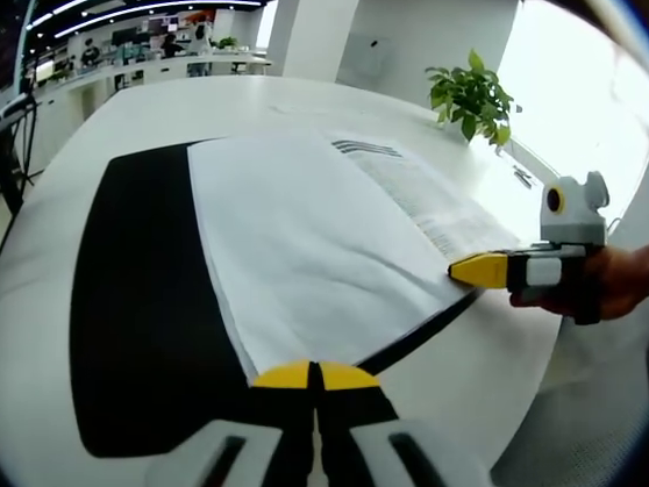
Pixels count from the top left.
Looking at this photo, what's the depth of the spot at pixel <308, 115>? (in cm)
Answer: 45.0 centimeters
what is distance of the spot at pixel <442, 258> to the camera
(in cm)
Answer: 20.4 centimeters
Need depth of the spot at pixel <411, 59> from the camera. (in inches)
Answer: 84.4 inches
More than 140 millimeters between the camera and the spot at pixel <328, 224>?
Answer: yes
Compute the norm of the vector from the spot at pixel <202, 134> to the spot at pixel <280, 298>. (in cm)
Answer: 28.3 centimeters
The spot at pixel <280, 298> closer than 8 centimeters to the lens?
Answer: no
